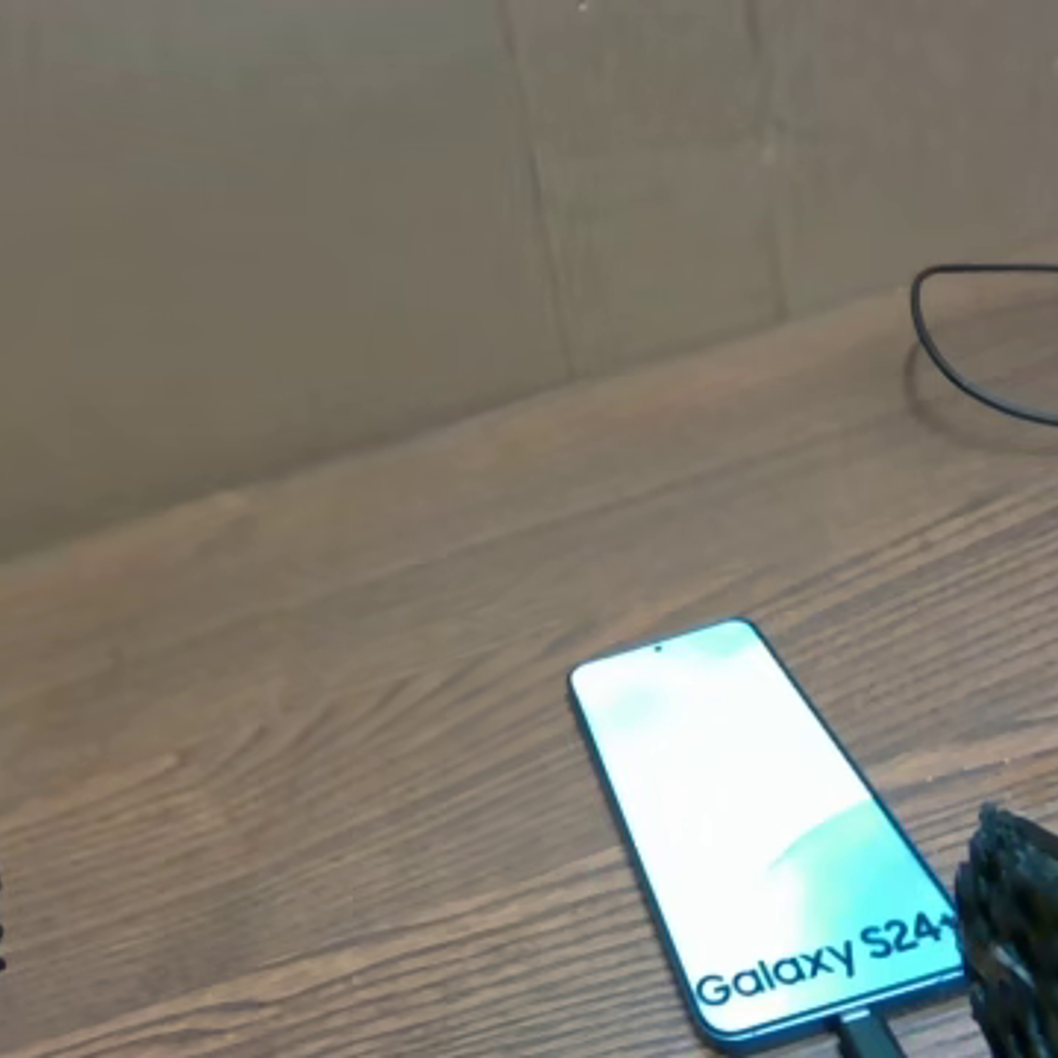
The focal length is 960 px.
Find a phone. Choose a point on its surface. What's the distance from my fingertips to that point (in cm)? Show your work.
Where the fingertips would meet: pixel (440, 869), depth ≈ 9.5 cm
Phone: pixel (794, 894), depth ≈ 26.3 cm
Ahead = object depth − fingertip depth = 26.3 − 9.5 = 16.8 cm
Right of the fingertips ≈ 9.6 cm
Down from the fingertips ≈ 6.7 cm
Straight-line distance = √(ahead² + right² + down²) = √(16.8² + 9.6² + 6.7²) = 20.5 cm
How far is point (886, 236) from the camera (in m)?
0.62
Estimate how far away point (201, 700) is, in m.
0.43
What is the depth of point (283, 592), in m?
0.49
